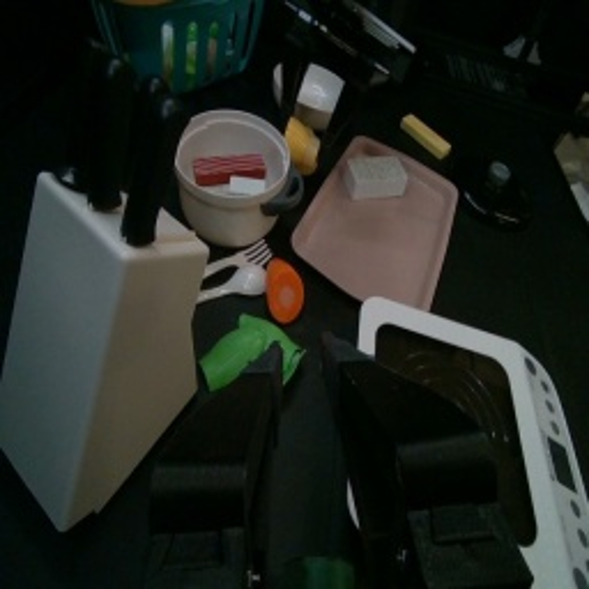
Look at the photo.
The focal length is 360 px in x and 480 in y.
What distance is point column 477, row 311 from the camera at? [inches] 13.6
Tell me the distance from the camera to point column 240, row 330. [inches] 11.1
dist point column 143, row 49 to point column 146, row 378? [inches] 12.8
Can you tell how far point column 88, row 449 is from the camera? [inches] 7.2
